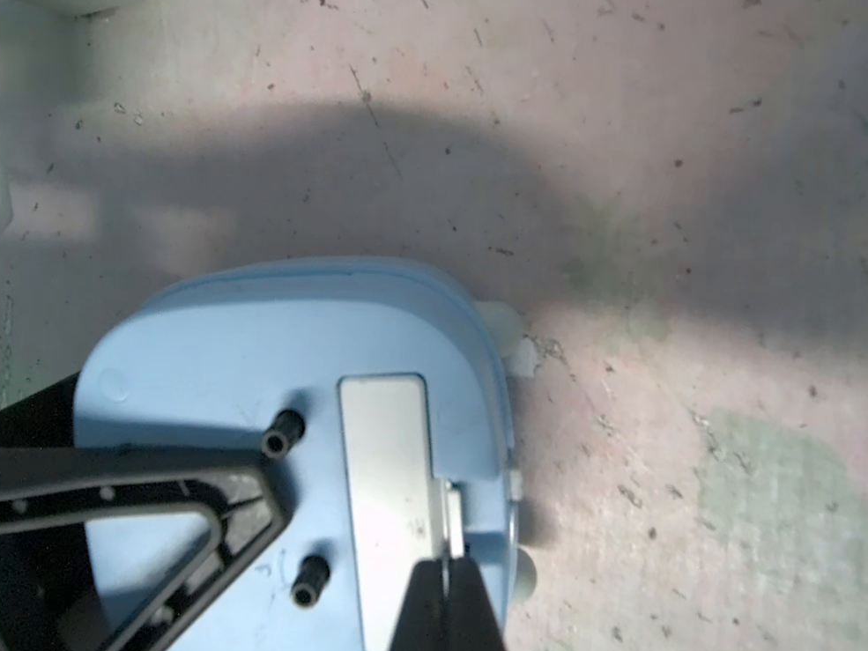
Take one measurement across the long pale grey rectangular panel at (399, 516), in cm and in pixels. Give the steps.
Real size ≈ 1.9 cm
Edges: (351, 521), (445, 512)
Apparent size = sqrt((445 - 351)^2 + (521 - 512)^2) = 94 px
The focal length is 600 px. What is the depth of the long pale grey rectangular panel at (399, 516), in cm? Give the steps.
Depth = focal length * real size / apparent size = 600 * 1.9 / 94 = 12.1 cm
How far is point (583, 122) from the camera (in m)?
0.133
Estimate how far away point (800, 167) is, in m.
0.117
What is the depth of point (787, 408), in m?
0.125
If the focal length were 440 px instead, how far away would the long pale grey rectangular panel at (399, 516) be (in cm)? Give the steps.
Depth = focal length * real size / apparent size = 440 * 1.9 / 94 = 8.9 cm
